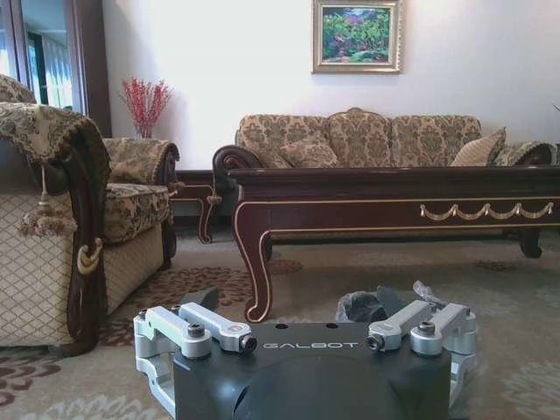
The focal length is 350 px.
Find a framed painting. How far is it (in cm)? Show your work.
Location: (357, 36)
Opposite edges: (312, 37), (402, 37)
Size in pixels = 402 - 312 = 90 px
Actual size: about 79.7 cm
Depth = focal length * actual size / size in pixels = 350 * 79.7 / 90 = 309.9 cm
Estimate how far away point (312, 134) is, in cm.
279.4
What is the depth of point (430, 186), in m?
1.11
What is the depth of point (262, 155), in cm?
233.6
